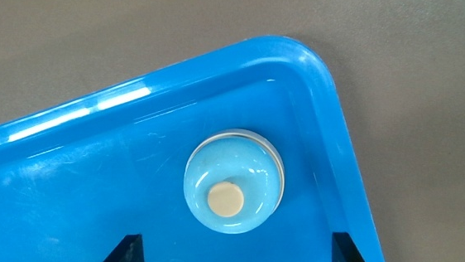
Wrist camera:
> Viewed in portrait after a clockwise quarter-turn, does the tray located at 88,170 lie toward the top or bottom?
top
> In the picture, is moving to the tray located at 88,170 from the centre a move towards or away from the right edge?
away from
